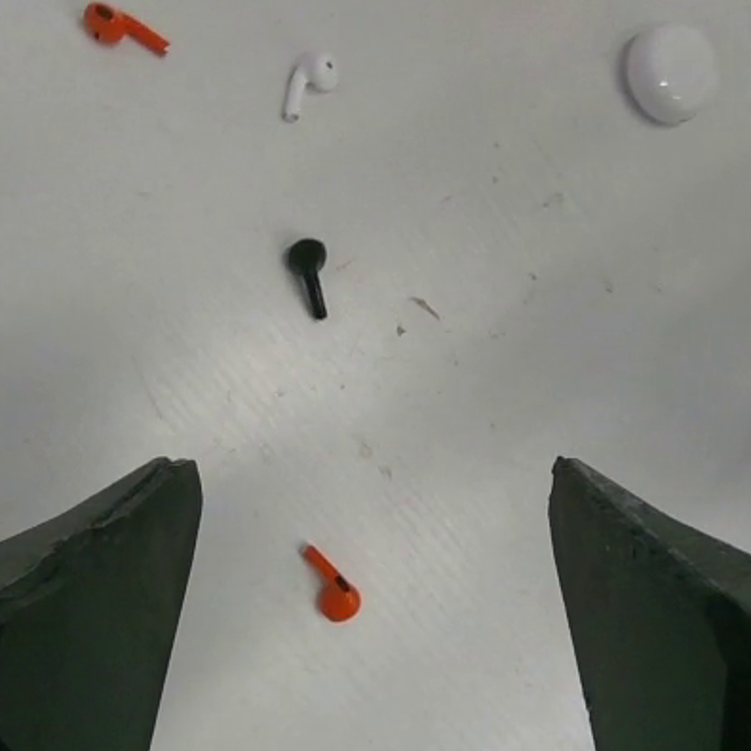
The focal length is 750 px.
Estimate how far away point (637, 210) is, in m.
0.370
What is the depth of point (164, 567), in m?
0.127
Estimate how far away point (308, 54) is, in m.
0.311
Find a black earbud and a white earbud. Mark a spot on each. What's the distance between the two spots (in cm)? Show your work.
Black earbud: pixel (307, 255), depth ≈ 30.1 cm
White earbud: pixel (316, 71), depth ≈ 30.6 cm
Gap in the image plane ≈ 7.7 cm
Depth gap = 30.6 − 30.1 = 0.5 cm
Straight-line distance = √(gap in the image plane² + depth gap²) = √(7.7² + 0.5²) = 7.7 cm
